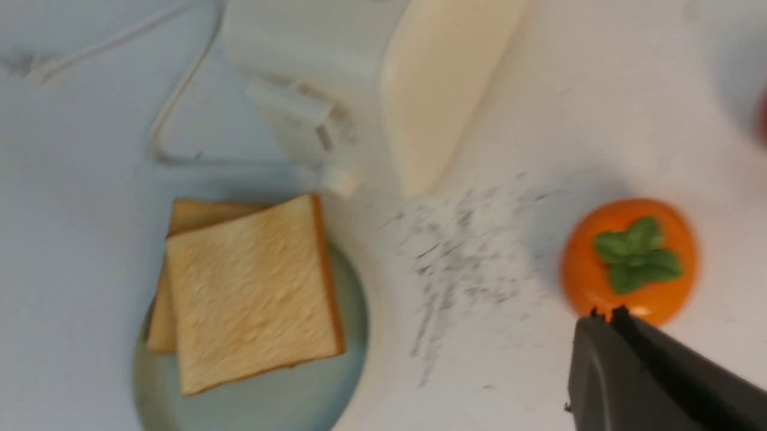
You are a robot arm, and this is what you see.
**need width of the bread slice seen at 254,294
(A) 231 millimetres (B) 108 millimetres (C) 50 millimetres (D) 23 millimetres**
B

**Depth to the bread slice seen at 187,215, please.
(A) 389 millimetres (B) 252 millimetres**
A

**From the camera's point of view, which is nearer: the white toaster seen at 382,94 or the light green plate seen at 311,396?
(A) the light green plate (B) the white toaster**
B

